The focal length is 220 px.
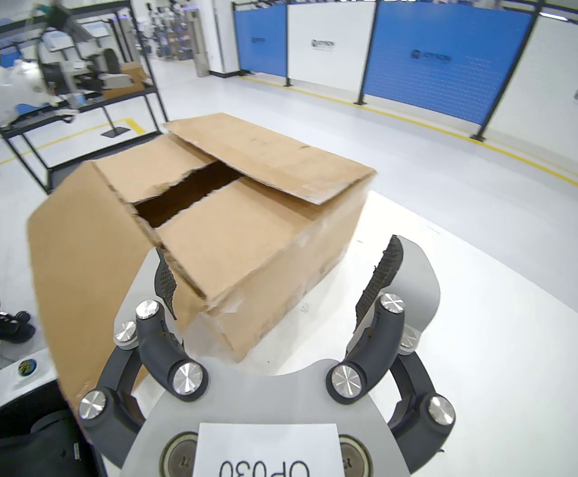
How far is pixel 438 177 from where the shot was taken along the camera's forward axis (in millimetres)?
1599

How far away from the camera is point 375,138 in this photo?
2.069 meters

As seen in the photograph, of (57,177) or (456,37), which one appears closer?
(57,177)

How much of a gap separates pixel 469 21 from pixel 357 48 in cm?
120.2

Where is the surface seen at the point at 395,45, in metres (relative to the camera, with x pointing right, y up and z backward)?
(1.355, 2.085, -2.189)

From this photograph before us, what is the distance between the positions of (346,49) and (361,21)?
1.125 ft

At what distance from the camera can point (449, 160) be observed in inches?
69.36

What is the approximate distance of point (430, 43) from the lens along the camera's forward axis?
1.941 m

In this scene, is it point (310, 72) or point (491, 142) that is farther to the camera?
point (310, 72)

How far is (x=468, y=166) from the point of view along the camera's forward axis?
66.62 inches

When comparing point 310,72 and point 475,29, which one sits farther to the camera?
point 310,72

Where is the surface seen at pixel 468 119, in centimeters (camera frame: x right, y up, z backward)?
(200.6, 118.4, -201.2)

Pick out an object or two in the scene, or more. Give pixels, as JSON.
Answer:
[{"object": "box", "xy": [235, 216]}]

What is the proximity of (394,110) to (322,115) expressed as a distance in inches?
36.75

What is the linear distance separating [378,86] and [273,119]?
4.622 feet

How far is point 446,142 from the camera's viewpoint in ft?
6.531

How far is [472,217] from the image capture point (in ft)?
4.281

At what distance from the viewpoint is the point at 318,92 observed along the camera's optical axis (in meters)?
3.141
